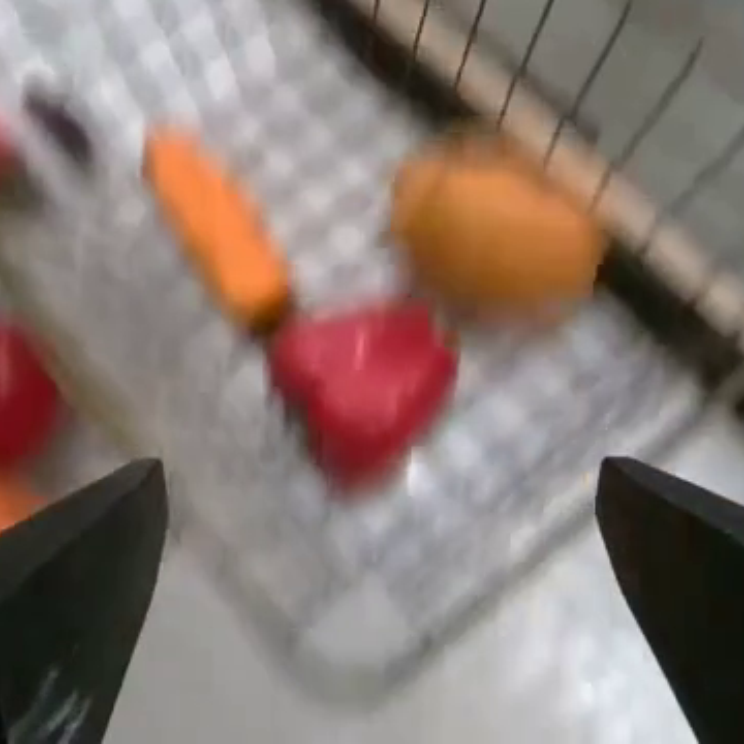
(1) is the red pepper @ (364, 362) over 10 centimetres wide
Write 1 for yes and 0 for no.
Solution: 0
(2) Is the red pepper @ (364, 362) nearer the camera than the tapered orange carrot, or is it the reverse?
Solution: red pepper
